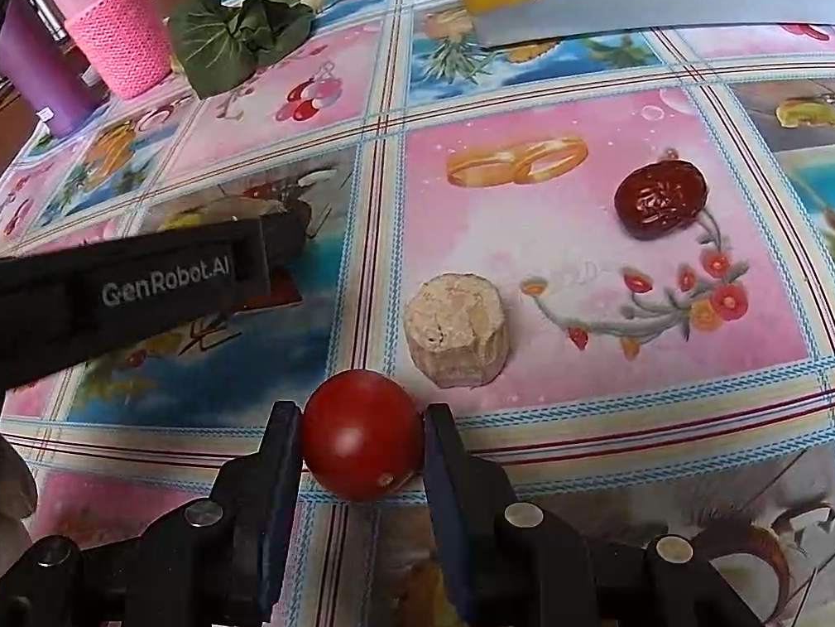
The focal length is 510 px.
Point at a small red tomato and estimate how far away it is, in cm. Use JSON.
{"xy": [361, 445], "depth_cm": 10.6}
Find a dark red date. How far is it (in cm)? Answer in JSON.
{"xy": [659, 199], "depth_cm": 12.8}
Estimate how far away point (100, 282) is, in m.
0.073
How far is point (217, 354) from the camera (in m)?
0.177
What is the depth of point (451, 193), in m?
0.180
